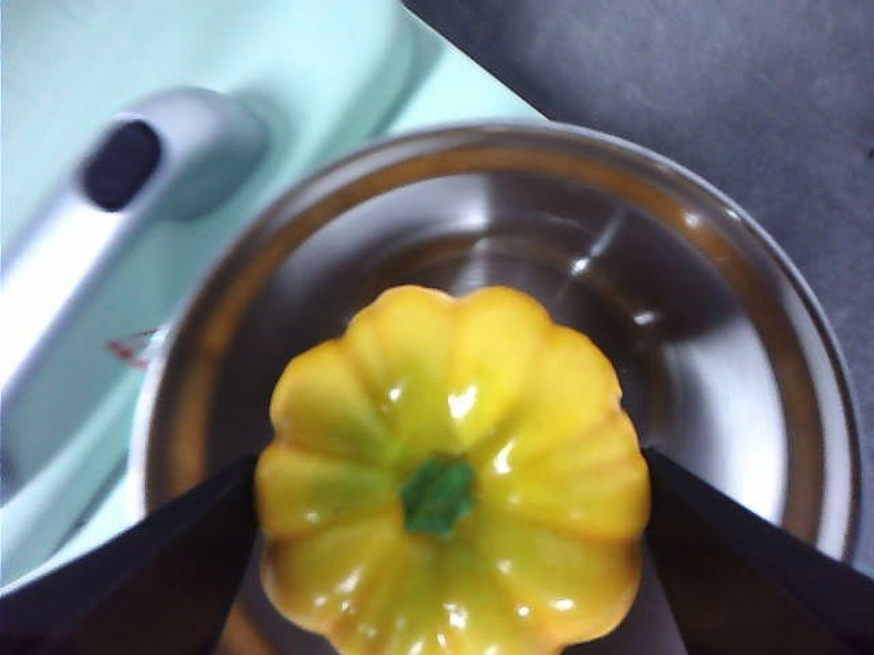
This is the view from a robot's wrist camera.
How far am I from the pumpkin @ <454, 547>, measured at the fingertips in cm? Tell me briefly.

2.9 cm in a straight line.

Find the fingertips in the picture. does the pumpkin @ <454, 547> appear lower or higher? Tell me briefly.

The pumpkin @ <454, 547> is lower in the picture.

